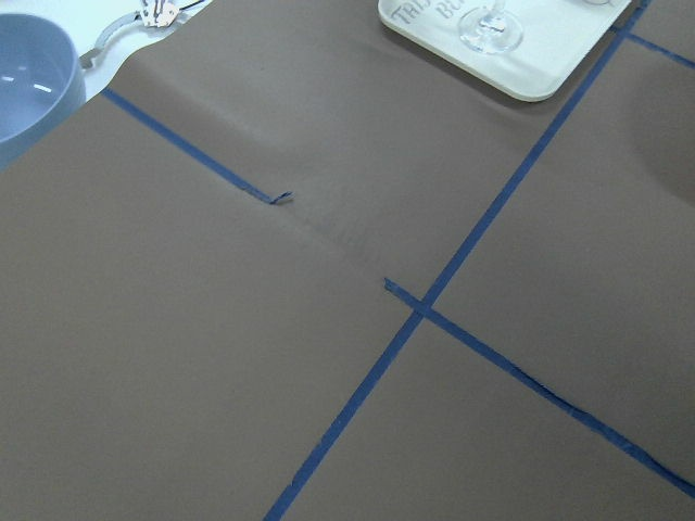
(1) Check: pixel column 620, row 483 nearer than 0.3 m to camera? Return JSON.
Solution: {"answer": false}
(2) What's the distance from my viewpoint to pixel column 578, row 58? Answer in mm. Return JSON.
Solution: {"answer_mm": 532}
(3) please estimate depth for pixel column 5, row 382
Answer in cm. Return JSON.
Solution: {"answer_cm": 39.8}
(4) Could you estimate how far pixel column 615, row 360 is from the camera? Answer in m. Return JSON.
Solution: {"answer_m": 0.401}
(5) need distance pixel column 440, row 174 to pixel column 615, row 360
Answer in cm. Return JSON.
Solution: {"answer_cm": 21.9}
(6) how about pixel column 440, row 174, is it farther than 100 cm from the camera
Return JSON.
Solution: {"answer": false}
